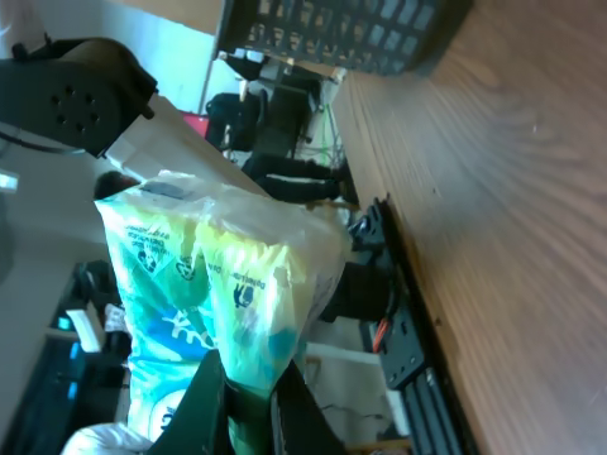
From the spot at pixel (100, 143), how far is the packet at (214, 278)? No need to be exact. About 27 cm.
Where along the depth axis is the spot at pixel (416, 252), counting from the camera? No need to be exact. About 52 cm.
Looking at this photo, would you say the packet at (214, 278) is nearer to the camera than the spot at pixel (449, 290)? Yes.
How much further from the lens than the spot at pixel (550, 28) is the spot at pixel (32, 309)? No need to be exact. About 367 cm.
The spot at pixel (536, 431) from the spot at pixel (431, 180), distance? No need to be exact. About 30 cm.
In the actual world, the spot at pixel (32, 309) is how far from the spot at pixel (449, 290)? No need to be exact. About 481 cm.
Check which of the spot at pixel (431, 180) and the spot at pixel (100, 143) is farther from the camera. The spot at pixel (431, 180).
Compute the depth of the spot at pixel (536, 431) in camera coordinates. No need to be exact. About 31 cm.
